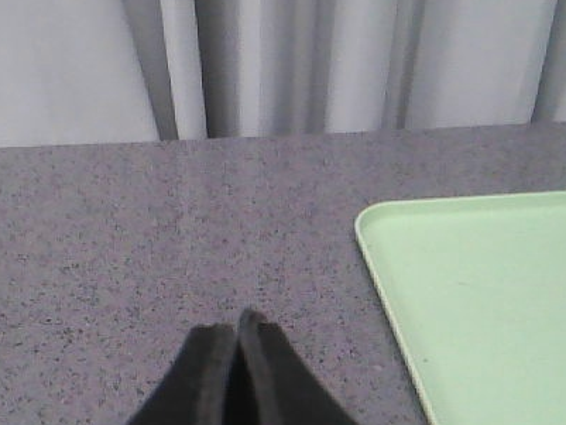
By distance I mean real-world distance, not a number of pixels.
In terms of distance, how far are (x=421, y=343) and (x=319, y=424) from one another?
349 mm

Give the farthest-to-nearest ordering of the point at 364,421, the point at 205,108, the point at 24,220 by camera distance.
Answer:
the point at 205,108, the point at 24,220, the point at 364,421

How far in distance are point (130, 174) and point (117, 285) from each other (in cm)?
14.6

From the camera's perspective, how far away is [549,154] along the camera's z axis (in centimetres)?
62.4

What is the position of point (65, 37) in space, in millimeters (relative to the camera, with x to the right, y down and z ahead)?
(-180, -145, 564)

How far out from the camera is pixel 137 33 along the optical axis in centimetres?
58.9

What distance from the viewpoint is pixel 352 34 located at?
60.8 cm

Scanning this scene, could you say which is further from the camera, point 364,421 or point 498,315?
point 498,315

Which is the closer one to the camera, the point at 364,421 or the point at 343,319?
the point at 364,421

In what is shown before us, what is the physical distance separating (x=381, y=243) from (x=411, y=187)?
0.089 metres

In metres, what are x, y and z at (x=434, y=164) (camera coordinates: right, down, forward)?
(0.129, -0.041, 0.606)

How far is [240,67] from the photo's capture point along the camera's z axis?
0.615 metres

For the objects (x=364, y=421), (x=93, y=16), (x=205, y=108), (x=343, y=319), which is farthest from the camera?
(x=205, y=108)

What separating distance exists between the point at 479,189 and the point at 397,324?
0.198m

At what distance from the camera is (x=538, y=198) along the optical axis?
54.1cm

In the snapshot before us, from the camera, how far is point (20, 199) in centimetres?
54.2

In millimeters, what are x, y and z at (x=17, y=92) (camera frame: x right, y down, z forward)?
(-230, -104, 586)

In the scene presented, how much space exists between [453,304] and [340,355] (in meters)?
0.087

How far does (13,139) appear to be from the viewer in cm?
61.2

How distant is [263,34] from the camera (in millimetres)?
594

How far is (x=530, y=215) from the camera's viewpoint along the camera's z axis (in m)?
0.534

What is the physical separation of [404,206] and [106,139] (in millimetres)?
277

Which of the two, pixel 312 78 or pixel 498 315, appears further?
pixel 312 78
